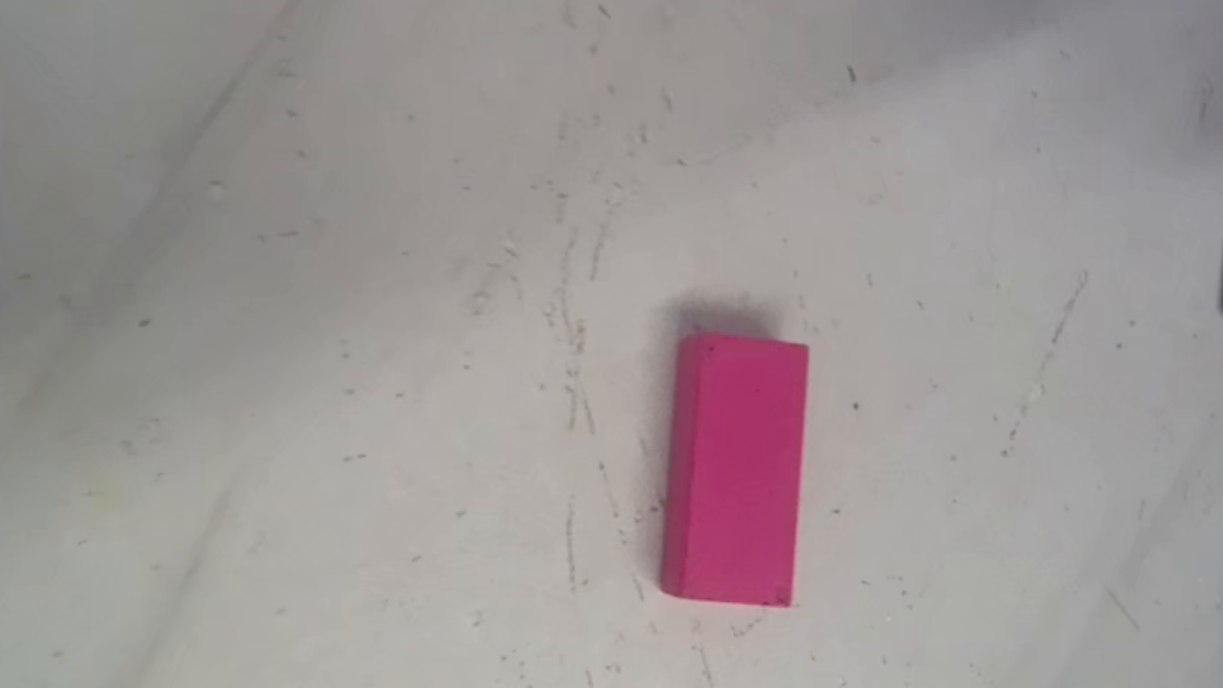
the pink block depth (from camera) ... 9.0 inches
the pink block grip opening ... 1.3 inches
